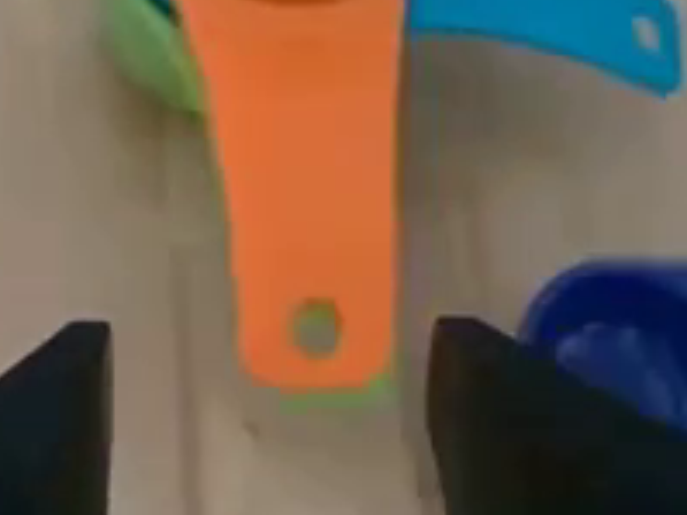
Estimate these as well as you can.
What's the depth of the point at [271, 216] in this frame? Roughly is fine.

8in or so.

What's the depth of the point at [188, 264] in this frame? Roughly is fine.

10in or so.

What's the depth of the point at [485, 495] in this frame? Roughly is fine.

4in or so.

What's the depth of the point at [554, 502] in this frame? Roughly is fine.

3in or so.

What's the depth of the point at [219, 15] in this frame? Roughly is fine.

8in or so.

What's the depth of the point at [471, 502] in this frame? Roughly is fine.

4in or so.

